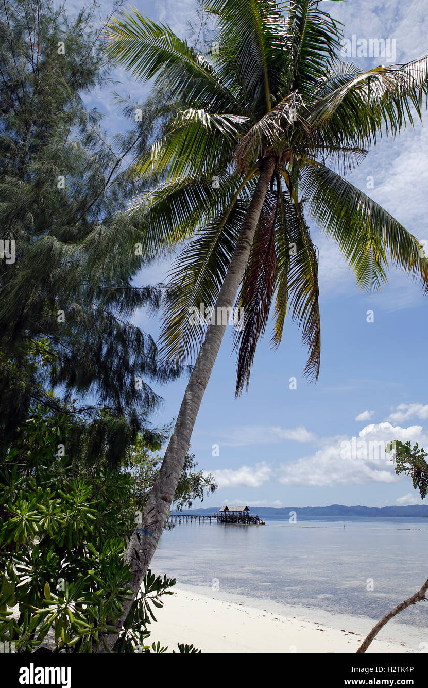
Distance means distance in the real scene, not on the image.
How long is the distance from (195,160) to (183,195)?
96cm

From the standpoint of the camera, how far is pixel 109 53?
6.95 m

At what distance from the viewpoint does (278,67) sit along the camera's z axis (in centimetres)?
679

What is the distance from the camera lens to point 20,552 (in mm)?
3015

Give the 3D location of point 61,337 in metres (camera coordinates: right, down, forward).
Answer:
(-2.20, -0.10, 6.46)

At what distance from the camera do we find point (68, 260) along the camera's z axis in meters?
5.21

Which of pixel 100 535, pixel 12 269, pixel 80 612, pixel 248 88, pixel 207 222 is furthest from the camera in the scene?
pixel 207 222

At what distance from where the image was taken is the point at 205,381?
478cm

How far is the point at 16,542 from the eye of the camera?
2.98 metres

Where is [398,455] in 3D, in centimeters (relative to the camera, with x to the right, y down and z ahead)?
(215, 129, 519)

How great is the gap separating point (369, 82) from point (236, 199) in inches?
101

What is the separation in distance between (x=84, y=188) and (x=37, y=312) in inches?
78.1

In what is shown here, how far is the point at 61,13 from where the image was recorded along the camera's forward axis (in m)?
7.65

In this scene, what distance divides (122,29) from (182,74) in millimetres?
1017

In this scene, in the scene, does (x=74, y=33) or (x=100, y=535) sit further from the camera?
(x=74, y=33)

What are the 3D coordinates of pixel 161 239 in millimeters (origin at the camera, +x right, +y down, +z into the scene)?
(-891, -1791, 7644)

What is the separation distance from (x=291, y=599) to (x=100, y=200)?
15.0 metres

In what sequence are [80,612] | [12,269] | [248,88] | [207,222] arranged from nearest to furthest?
[80,612] → [12,269] → [248,88] → [207,222]

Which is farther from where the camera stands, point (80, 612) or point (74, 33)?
point (74, 33)

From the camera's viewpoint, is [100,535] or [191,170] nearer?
[100,535]

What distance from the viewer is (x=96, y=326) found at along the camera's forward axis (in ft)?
21.0

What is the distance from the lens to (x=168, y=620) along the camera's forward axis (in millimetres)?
9886

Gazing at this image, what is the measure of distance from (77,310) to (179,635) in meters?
6.28
